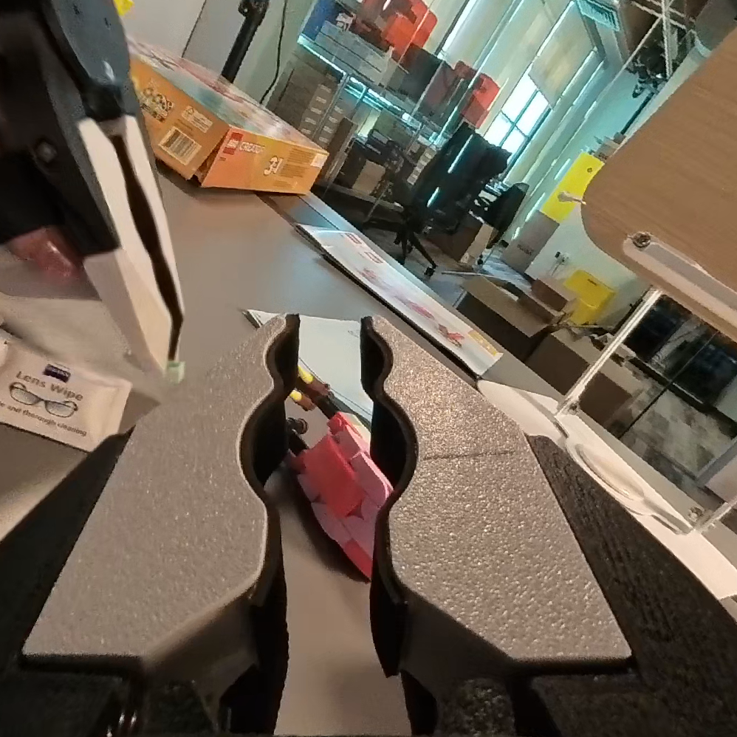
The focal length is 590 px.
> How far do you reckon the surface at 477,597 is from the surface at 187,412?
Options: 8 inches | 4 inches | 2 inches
2 inches
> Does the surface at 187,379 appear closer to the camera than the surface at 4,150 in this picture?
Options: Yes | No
No
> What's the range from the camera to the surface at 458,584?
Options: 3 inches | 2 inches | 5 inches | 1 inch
3 inches
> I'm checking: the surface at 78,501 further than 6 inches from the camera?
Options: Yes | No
No
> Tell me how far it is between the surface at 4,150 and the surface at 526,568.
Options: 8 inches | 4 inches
8 inches
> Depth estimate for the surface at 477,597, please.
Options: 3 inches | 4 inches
3 inches
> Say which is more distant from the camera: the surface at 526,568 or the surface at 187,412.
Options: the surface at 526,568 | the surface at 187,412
the surface at 187,412
